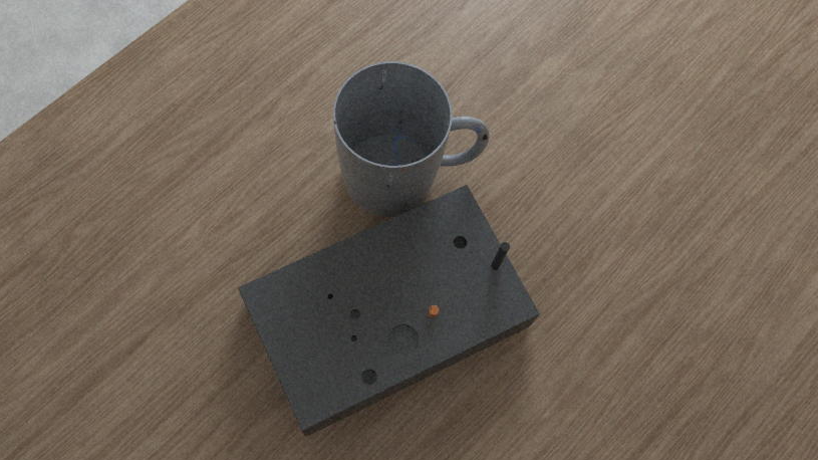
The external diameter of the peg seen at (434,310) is 0.8 cm.
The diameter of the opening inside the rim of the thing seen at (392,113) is 8.8 cm.
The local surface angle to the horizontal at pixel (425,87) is 89 deg.
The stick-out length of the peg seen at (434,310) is 0.9 cm.
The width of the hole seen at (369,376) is 1.2 cm.
